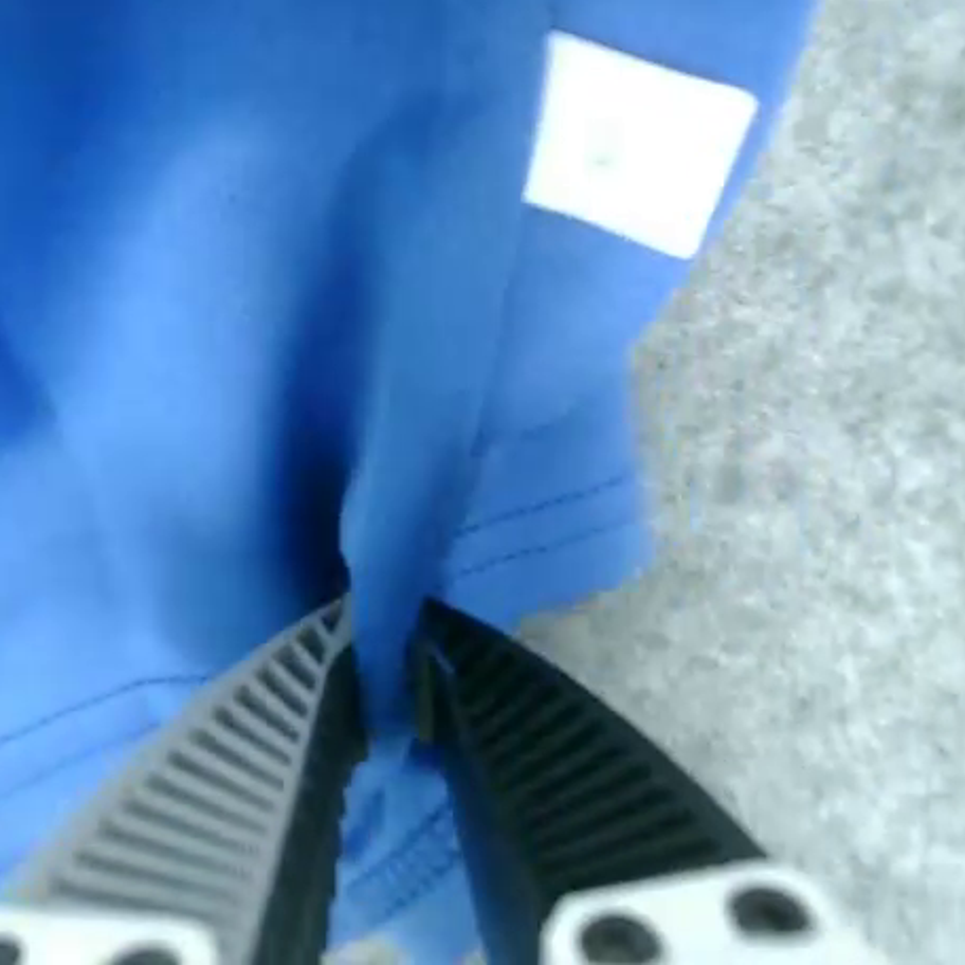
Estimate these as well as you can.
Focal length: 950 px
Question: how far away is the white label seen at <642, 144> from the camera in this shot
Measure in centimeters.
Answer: 14.5 cm

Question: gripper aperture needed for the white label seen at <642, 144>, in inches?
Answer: 1.2 in

